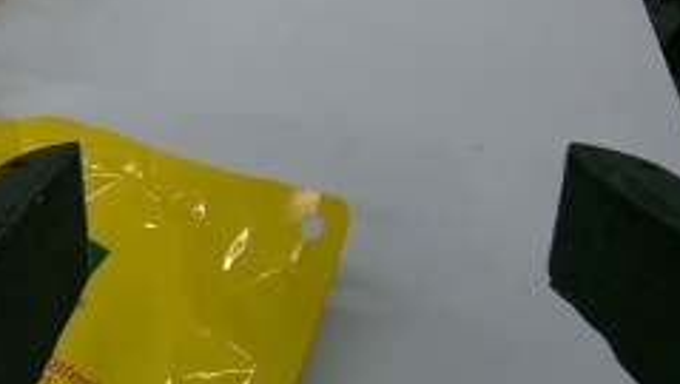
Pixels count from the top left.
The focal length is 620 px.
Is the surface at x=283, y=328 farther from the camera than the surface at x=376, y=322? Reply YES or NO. NO.
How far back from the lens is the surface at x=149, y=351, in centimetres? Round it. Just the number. 15
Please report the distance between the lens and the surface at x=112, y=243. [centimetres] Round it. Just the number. 16
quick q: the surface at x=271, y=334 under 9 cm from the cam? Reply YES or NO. NO.
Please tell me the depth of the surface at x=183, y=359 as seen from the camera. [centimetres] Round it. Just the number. 15
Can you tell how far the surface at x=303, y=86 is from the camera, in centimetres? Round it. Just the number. 22
